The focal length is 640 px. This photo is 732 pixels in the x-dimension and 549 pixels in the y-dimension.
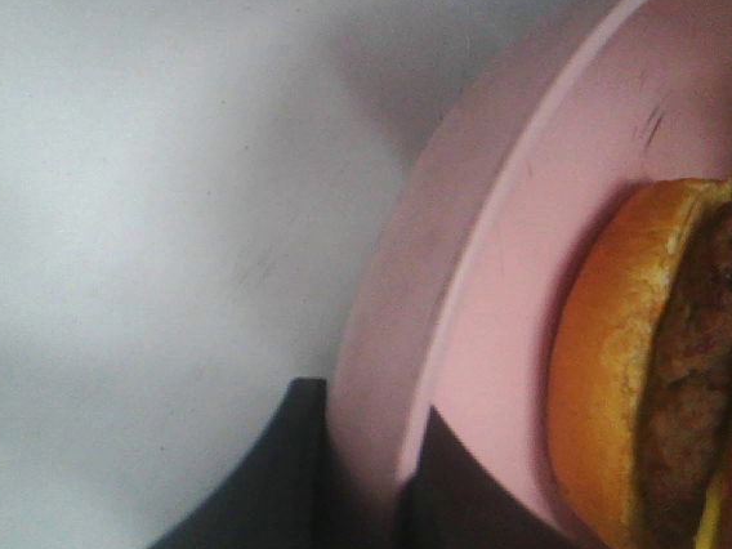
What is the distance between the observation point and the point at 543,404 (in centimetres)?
16.2

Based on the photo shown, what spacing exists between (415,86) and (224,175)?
0.072 metres

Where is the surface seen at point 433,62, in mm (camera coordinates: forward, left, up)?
(208, -22, 69)

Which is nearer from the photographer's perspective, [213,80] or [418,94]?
[213,80]

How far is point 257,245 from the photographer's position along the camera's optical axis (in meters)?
0.192

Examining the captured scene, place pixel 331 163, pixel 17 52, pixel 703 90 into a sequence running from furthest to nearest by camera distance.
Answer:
pixel 331 163
pixel 703 90
pixel 17 52

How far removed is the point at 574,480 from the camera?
157 mm

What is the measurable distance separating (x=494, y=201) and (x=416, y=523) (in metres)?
0.039

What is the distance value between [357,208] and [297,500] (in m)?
0.143

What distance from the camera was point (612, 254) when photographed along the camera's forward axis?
0.513ft

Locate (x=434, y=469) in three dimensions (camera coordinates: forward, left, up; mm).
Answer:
(85, -9, -26)

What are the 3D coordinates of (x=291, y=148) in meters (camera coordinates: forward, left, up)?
(0.186, 0.022, 0.037)

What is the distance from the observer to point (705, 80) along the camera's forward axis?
0.502 ft

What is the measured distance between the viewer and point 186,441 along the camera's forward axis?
203 millimetres

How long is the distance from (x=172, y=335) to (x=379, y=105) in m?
0.094

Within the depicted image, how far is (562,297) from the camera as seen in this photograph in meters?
0.162

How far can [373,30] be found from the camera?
18.9cm

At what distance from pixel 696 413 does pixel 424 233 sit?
0.290 ft

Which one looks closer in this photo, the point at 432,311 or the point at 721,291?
the point at 432,311

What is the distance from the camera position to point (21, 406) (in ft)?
0.535

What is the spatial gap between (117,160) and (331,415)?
9.4 cm

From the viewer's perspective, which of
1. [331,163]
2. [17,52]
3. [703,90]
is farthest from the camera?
[331,163]
